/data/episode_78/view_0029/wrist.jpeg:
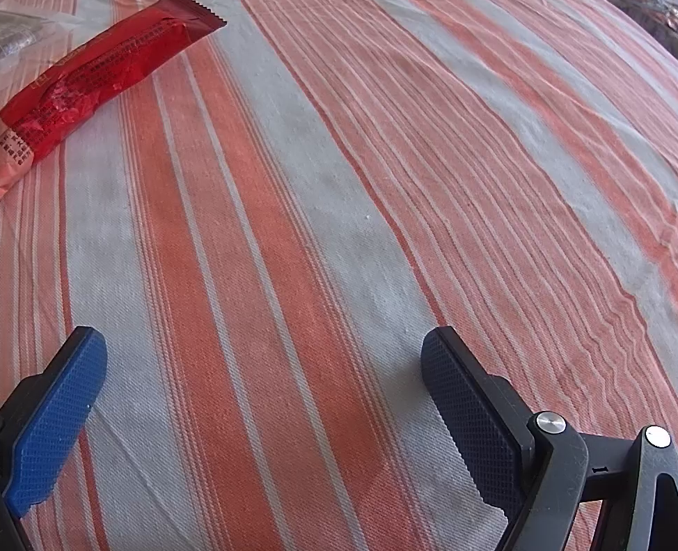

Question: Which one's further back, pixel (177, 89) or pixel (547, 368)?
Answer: Pixel (177, 89)

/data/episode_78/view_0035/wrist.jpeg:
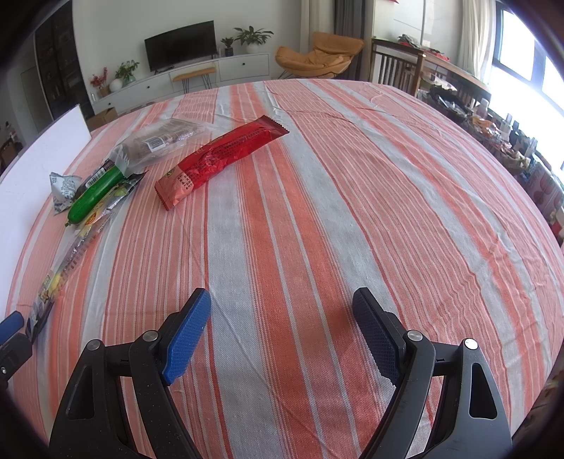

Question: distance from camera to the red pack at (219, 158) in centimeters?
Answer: 17.4 centimeters

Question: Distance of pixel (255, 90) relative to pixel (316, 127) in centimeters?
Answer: 22.4 centimeters

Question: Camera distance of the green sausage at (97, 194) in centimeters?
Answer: 16.5 centimeters

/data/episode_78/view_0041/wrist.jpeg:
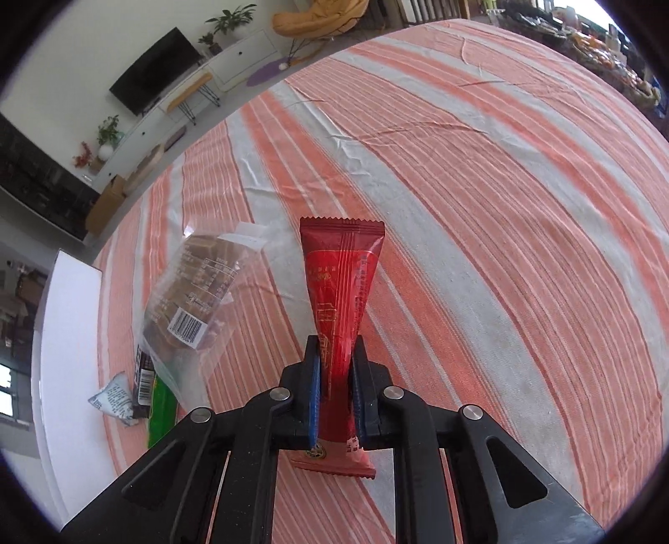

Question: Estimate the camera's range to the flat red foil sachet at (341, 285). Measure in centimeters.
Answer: 10.3 centimeters

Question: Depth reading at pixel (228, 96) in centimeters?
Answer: 171.6 centimeters

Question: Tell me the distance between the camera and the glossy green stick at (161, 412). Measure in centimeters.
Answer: 14.3 centimeters

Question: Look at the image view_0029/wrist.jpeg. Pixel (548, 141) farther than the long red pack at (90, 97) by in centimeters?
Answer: 3.8 centimeters

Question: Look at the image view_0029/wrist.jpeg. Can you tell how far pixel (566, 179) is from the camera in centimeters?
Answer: 16.6 centimeters

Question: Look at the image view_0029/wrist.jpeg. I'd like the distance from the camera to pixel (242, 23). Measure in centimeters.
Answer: 20.1 centimeters

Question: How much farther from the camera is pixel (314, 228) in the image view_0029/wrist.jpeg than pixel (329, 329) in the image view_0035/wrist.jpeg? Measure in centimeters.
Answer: 3.3 centimeters

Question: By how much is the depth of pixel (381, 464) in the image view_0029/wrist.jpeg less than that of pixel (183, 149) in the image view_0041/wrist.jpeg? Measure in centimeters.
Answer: 148.6 centimeters

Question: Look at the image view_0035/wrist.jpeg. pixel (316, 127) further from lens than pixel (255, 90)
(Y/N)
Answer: N

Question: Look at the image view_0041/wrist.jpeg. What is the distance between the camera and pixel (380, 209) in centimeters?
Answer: 15.2 centimeters

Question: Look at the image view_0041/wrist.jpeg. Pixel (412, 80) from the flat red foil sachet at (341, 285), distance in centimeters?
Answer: 23.4 centimeters

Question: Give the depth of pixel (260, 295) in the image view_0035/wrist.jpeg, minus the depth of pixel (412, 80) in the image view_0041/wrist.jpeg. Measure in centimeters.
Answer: -7.6 centimeters

